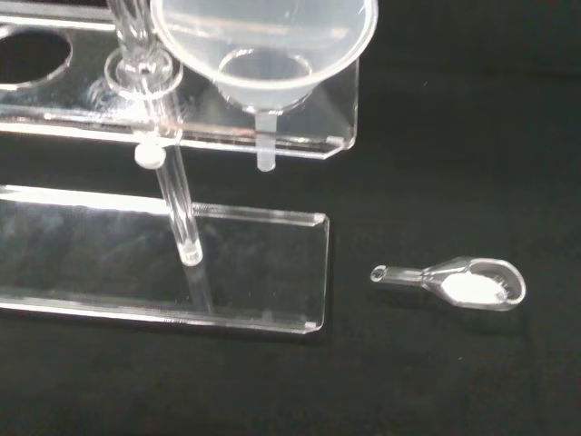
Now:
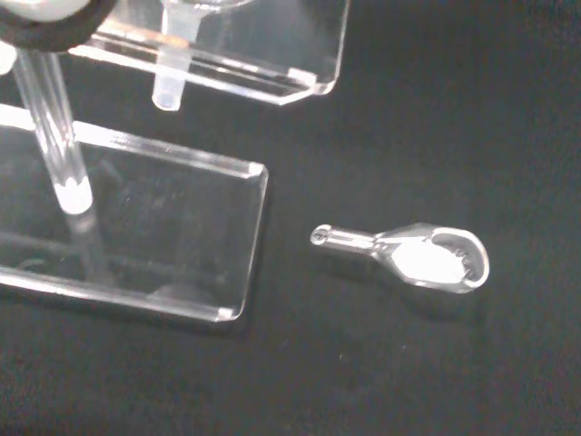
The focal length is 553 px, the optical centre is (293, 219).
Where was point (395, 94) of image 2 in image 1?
[430, 156]
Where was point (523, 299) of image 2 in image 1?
[562, 315]
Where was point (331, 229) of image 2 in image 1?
[386, 267]
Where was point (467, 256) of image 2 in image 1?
[506, 281]
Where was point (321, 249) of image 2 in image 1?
[380, 283]
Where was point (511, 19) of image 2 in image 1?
[527, 83]
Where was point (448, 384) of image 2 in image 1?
[501, 390]
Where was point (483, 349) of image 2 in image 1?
[529, 359]
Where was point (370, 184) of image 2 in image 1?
[416, 231]
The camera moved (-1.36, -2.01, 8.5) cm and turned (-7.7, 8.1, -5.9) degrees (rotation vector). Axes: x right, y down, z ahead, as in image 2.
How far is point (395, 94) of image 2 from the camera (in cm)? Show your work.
Same point in image 1: (430, 156)
Lens distortion: small
With the camera's turn undone = (430, 156) rotated by (7.7, -8.1, 5.9) degrees = (361, 92)
Shift in x = 361 − 395 = -34 px
Pixels from centre = 361 − 293 = 68 px
Depth = (focal length × move right − pixels from centre × move ahead) ÷ shift = (553 × (-1.36) − 68 × 8.5) ÷ (-34) = (-752.08 − 578) ÷ (-34) = -1330.08 ÷ (-34) = 39.1 cm
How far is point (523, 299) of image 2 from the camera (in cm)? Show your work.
Same point in image 1: (562, 315)
Lens distortion: small
With the camera's turn undone = (562, 315) rotated by (7.7, -8.1, 5.9) degrees = (461, 258)
Shift in x = 461 − 523 = -62 px
Pixels from centre = 461 − 293 = 168 px
Depth = (focal length × move right − pixels from centre × move ahead) ÷ shift = (553 × (-1.36) − 168 × 8.5) ÷ (-62) = (-752.08 − 1428) ÷ (-62) = -2180.08 ÷ (-62) = 35.2 cm
